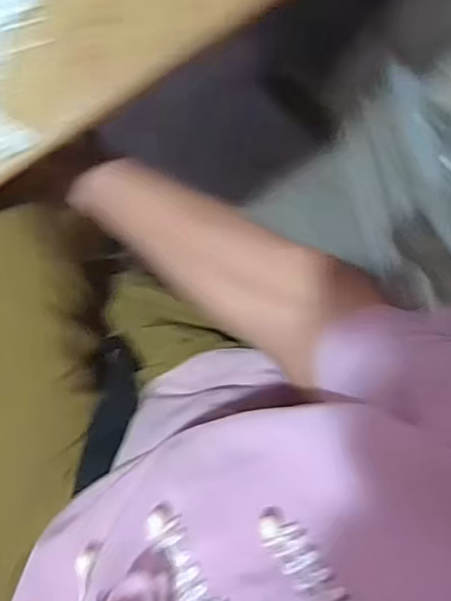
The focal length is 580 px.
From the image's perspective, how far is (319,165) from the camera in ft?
4.194

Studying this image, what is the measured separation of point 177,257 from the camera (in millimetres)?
429

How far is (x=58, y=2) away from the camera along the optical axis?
1.148 feet

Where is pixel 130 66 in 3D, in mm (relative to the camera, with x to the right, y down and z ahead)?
(-59, -144, 362)

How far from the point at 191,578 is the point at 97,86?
0.285 meters

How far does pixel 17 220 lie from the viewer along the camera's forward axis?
1.350 ft

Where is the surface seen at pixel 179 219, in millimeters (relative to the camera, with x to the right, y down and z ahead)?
(-34, -58, 421)

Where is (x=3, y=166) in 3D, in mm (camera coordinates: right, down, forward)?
(-137, -82, 353)

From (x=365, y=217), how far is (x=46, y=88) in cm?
84.1

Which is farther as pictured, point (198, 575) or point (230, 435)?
point (230, 435)

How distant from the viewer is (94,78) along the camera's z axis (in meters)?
0.358

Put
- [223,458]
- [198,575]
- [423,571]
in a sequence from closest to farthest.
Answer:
[423,571] < [198,575] < [223,458]

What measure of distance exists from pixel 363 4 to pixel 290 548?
1142 millimetres

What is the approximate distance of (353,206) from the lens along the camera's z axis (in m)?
1.137

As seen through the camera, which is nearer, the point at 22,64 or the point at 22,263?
the point at 22,64

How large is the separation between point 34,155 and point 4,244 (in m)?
0.084

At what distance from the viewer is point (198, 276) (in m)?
0.426

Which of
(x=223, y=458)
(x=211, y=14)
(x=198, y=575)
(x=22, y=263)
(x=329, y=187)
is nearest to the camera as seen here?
(x=198, y=575)

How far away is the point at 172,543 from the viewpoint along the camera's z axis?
284mm

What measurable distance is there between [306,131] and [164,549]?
117.7 centimetres

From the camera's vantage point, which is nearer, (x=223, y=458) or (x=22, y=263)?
(x=223, y=458)

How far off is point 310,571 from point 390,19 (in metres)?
1.125

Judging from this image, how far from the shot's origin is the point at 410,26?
110.3cm
